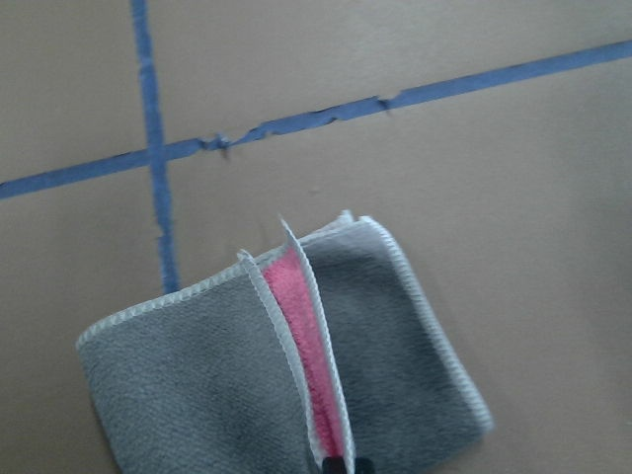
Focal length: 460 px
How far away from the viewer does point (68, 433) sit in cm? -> Approximately 21.5 cm.
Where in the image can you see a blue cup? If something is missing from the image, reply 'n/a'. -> n/a
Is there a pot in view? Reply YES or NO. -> NO.
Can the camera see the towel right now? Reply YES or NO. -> YES.
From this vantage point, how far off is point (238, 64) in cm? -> Approximately 26.8 cm.
